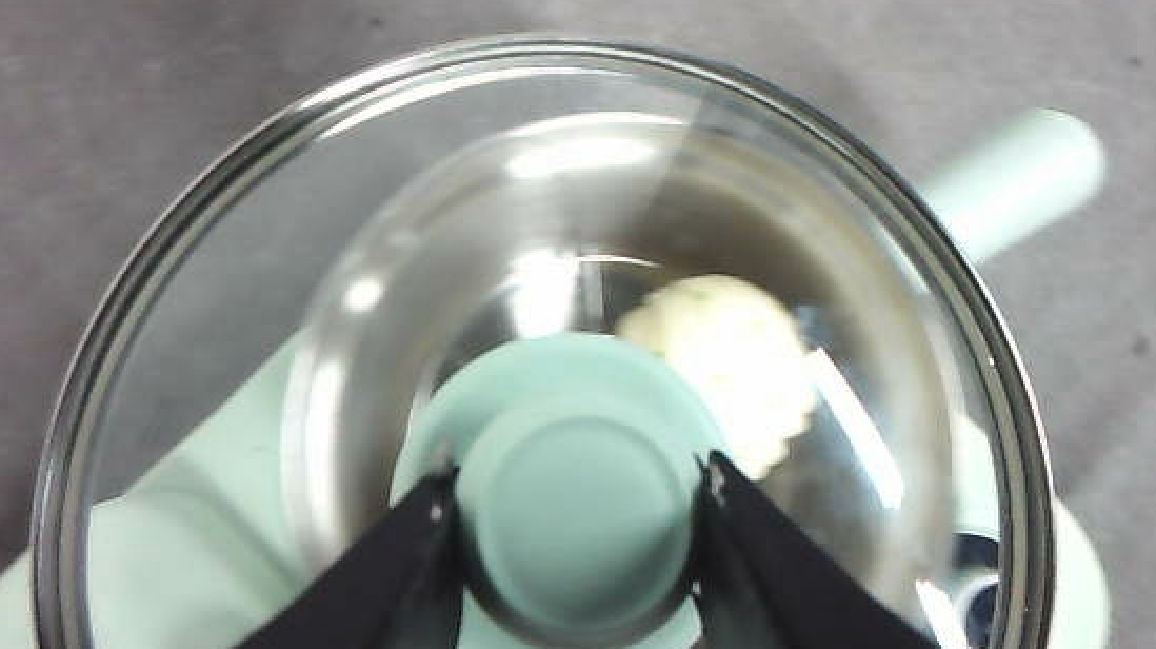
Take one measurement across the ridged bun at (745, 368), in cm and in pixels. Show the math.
True size ≈ 3.8 cm
Edge pixels: (668, 284), (802, 430)
Size in the image = √((802 - 668)² + (430 - 284)²) = 198 px
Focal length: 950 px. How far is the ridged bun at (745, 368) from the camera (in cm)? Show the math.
Depth = focal length · true size / size in the image = 950 · 3.8 / 198 = 18.2 cm
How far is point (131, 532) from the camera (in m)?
0.26
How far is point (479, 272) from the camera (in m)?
0.20
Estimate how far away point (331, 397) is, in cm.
19.0
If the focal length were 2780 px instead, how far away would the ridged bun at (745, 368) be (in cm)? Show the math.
Depth = focal length · true size / size in the image = 2780 · 3.8 / 198 = 53.4 cm
